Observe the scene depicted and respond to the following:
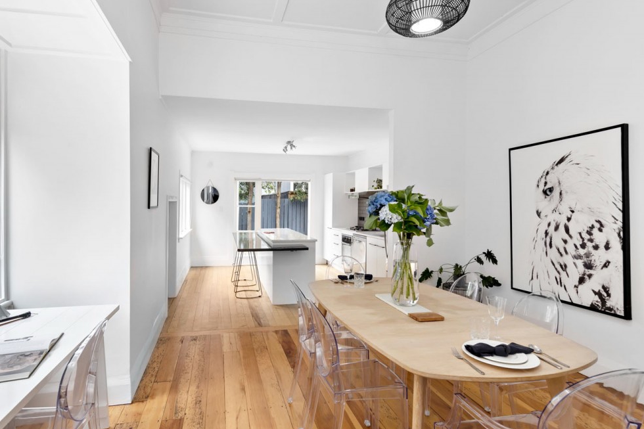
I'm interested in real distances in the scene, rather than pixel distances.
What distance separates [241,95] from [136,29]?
1.24m

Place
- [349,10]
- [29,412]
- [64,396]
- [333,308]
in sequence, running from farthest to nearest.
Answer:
[349,10] → [333,308] → [29,412] → [64,396]

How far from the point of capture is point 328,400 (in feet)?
7.96

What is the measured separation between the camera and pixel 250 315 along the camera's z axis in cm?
427

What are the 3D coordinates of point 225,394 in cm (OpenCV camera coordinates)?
(-67, 124, 244)

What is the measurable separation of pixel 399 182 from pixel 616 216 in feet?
6.00

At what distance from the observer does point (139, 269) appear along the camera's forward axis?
2.60 meters

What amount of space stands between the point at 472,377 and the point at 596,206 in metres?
2.15

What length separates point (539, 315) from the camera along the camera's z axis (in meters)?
2.09

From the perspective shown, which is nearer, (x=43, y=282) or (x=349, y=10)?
(x=43, y=282)

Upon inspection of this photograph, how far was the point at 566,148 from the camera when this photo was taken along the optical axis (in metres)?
2.96

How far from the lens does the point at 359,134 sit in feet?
18.3

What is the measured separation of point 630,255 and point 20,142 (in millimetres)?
3986

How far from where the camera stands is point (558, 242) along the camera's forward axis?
118 inches

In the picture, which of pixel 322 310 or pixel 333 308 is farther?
pixel 322 310

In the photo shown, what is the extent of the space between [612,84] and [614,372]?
2.48m

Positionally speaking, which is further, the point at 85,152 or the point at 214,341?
the point at 214,341

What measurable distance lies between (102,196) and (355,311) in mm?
1719

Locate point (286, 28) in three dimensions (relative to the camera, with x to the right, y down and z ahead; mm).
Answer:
(-358, -1814, 3618)

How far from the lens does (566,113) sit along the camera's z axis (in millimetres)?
3021

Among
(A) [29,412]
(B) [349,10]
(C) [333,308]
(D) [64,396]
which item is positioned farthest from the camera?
(B) [349,10]

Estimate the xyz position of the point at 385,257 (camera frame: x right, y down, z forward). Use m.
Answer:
(0.97, 0.68, 5.63)

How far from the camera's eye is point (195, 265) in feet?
24.8
